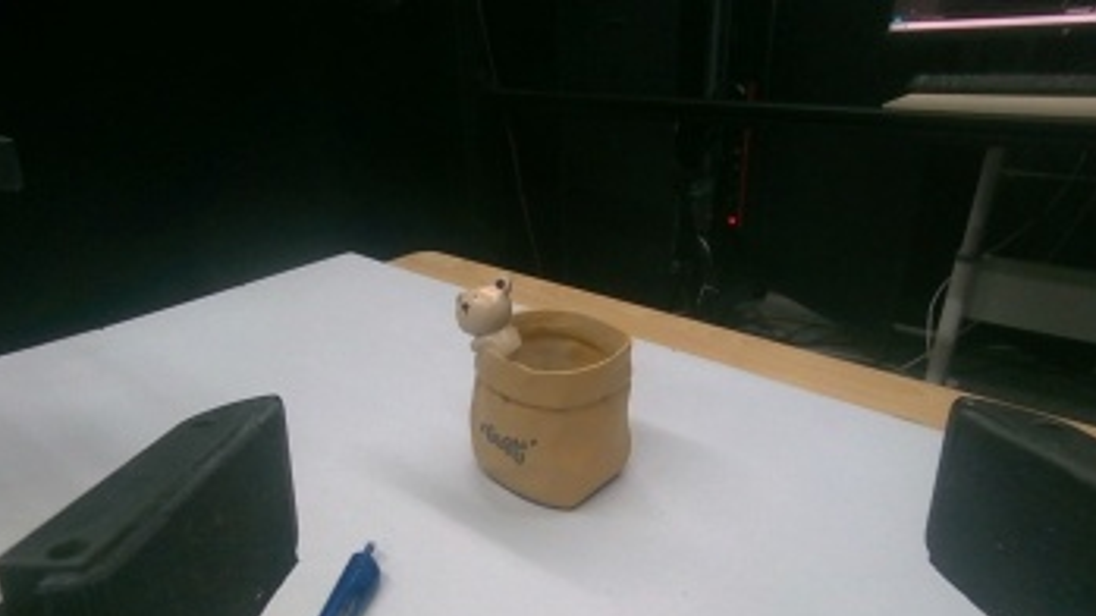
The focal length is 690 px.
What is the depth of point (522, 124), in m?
1.532
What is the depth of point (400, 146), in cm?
133.3
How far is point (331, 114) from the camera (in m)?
1.180
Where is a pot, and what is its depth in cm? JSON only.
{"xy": [551, 407], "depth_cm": 30.9}
